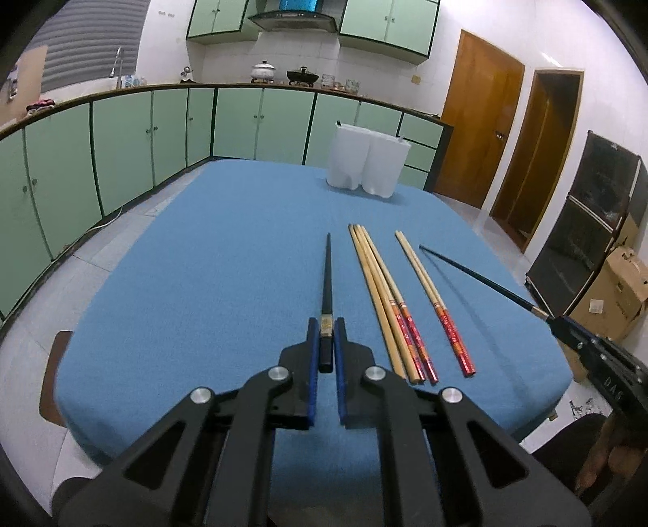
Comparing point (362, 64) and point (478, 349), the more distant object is point (362, 64).
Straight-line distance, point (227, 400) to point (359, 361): 1.9 inches.
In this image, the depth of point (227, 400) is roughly 2.6 inches.
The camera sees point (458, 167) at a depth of 94.5 inches.
